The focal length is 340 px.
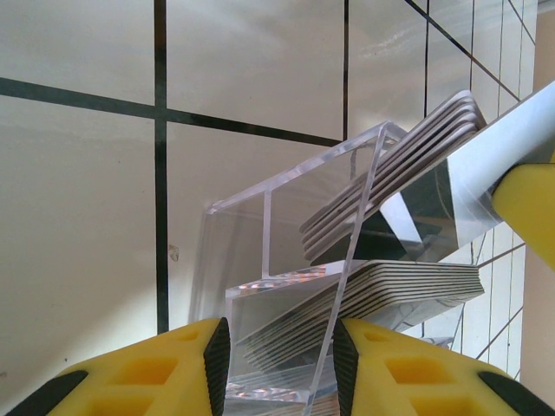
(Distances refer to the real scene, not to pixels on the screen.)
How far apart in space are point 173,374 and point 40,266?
5.0 centimetres

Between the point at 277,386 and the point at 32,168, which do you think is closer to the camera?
the point at 32,168

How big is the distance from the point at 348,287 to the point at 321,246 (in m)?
0.015

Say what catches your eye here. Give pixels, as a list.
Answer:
- box walls [287, 260]

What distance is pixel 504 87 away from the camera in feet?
1.309

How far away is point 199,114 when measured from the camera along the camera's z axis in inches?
4.61

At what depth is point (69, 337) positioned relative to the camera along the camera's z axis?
3.63 inches

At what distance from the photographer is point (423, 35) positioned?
0.238 metres

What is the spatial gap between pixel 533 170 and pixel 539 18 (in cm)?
63.5

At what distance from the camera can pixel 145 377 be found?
0.235 ft

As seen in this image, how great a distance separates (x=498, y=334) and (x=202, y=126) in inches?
18.58

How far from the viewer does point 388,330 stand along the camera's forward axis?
0.081 meters

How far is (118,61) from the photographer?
9.8 centimetres

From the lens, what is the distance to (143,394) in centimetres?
5.7

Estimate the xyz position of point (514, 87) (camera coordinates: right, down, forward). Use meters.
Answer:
(0.303, -0.155, 0.430)

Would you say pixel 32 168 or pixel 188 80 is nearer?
pixel 32 168

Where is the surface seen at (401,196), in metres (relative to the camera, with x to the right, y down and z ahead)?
(0.033, -0.004, 0.090)

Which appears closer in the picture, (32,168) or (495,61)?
(32,168)
